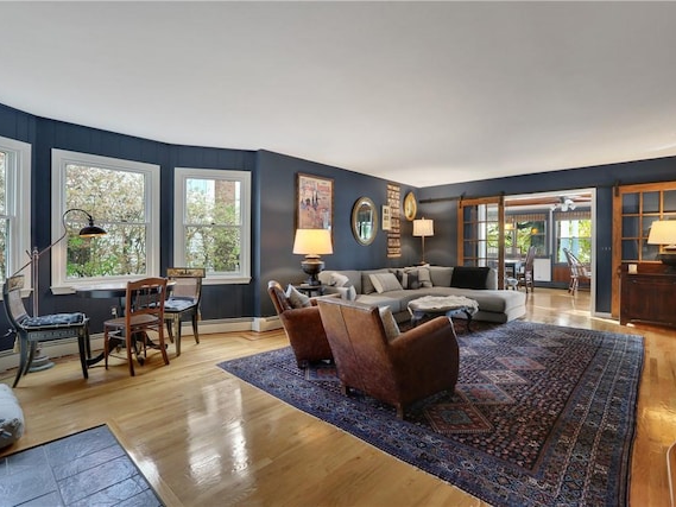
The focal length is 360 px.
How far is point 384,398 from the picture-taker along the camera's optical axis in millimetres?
2384

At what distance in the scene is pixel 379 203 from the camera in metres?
6.61

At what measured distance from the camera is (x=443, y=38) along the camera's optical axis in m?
2.10

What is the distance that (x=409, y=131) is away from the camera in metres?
3.85

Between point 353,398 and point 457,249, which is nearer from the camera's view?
point 353,398

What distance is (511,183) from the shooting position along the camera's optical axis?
625cm

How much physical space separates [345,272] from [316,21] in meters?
3.67

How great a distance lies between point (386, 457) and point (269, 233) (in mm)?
3478

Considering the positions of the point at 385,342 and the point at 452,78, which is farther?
the point at 452,78

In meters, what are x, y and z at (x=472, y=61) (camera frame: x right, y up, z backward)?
(0.90, 1.29, -2.35)

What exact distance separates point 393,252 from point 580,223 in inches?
227

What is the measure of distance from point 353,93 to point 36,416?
3246 millimetres

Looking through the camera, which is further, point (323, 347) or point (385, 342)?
point (323, 347)

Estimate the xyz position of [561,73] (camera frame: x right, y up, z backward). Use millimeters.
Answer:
(1601, 1293, -2476)

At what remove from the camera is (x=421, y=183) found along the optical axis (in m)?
7.14

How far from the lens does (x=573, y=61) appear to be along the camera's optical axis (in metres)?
2.31

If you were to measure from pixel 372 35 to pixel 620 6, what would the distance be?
4.25 ft

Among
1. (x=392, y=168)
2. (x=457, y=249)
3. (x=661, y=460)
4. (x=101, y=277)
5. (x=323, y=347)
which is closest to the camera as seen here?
(x=661, y=460)

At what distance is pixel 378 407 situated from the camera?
2.47 metres

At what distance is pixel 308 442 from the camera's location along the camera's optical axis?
6.85 ft

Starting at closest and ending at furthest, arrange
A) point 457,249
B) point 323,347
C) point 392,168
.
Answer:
point 323,347 → point 392,168 → point 457,249

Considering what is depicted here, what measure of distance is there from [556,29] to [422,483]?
8.36ft

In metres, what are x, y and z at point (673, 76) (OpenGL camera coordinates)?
(2.45, 1.30, -2.49)
